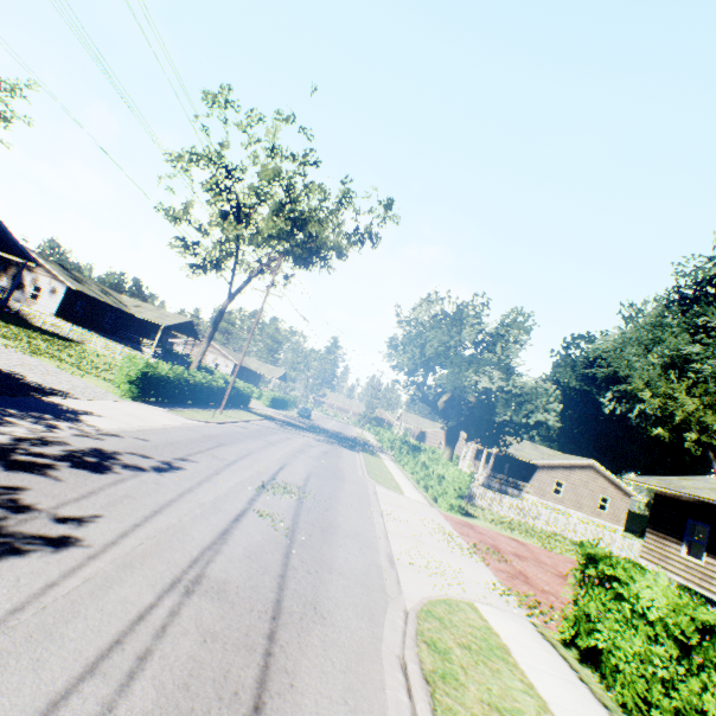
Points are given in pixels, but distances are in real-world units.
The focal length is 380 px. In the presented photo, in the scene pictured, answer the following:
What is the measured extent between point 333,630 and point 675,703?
4820 mm

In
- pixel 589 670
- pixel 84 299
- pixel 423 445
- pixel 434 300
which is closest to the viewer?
pixel 589 670

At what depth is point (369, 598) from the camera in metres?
6.88

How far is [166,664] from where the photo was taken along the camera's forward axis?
3926mm

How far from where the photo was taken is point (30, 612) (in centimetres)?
400

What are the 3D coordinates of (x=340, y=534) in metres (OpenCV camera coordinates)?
(-0.44, 4.61, 9.85)

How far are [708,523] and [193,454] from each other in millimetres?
20353

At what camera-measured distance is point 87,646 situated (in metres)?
3.81

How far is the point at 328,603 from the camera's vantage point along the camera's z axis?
6203 mm

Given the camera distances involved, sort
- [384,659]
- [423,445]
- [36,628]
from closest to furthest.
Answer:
1. [36,628]
2. [384,659]
3. [423,445]

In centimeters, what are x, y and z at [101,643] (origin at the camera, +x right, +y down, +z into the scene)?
(-266, 296, 391)

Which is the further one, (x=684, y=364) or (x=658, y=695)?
(x=684, y=364)

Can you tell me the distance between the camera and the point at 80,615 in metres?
4.18

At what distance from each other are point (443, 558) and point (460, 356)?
11720 mm

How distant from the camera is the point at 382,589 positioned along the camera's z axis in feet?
24.3

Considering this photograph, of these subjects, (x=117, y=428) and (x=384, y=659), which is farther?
(x=117, y=428)

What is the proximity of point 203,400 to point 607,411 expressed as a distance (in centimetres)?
4696

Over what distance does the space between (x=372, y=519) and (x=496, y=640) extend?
5965 millimetres

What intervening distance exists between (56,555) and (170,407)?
16.9 metres

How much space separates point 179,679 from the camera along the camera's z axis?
379 cm

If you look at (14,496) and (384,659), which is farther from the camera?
(14,496)

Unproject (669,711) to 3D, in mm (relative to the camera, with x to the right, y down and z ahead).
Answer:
(4448, 5063, 5345)

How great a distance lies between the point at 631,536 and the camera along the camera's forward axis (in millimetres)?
47002
